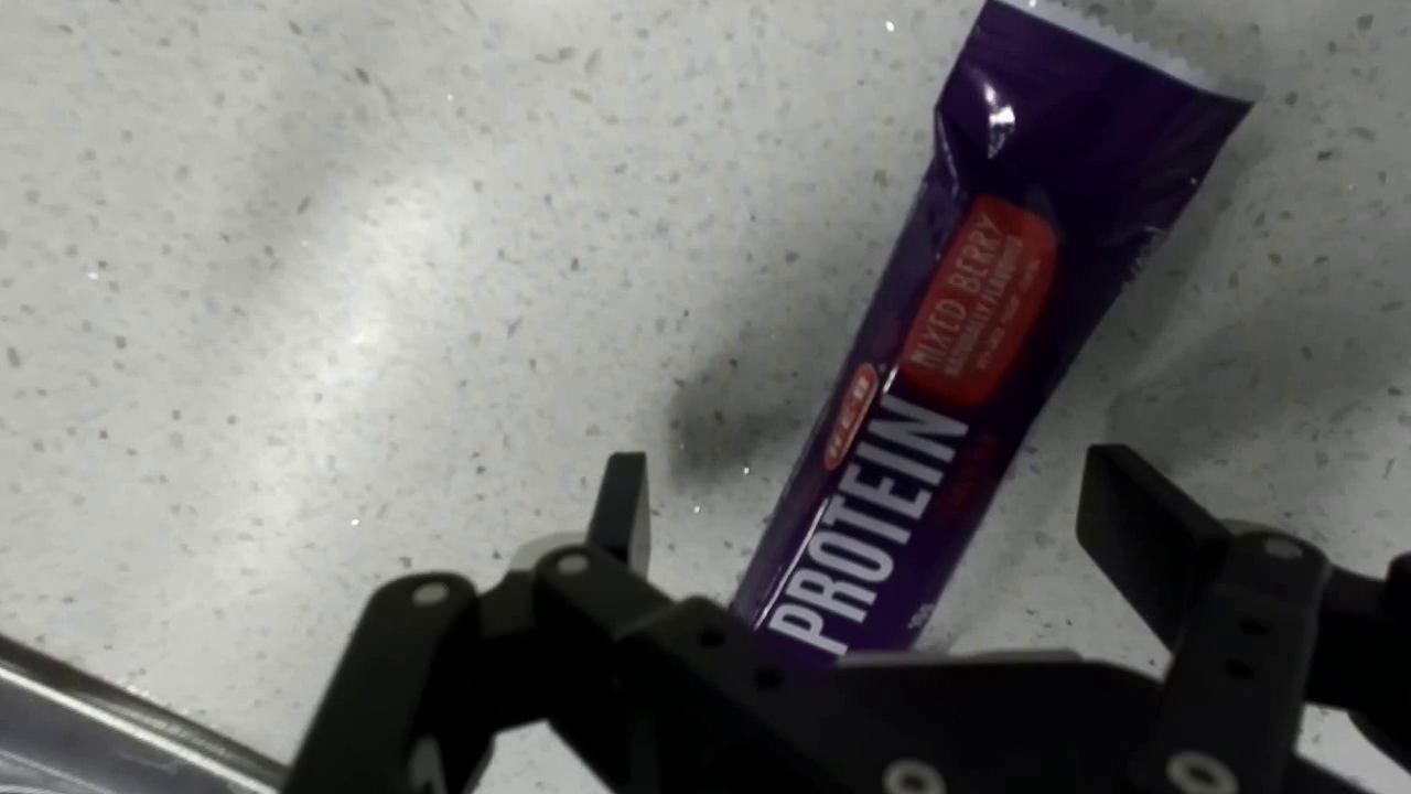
Using depth, how far is the speckled white countertop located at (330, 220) from the red label located at (988, 321)? Round it. Answer: 5 inches
In this image, is the red label narrower than 0.37 inches? Return a boolean. Answer: false
